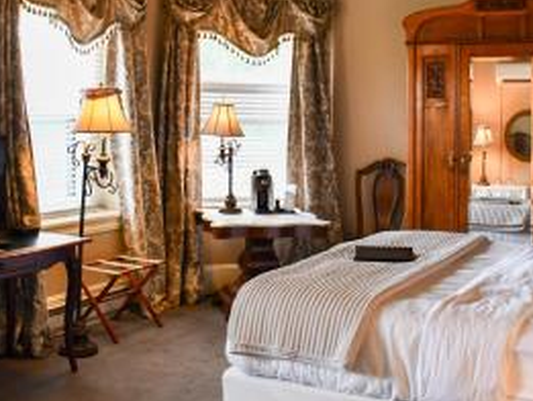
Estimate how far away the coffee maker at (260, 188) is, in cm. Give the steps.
Edge pixels: (261, 168), (262, 213)
True size ≈ 32.9 cm
Apparent size = √((262 − 261)² + (213 − 168)²) = 45 px
Focal length ≈ 850 px
Distance = focal length × true size / apparent size = 850 × 32.9 / 45 = 621.4 cm
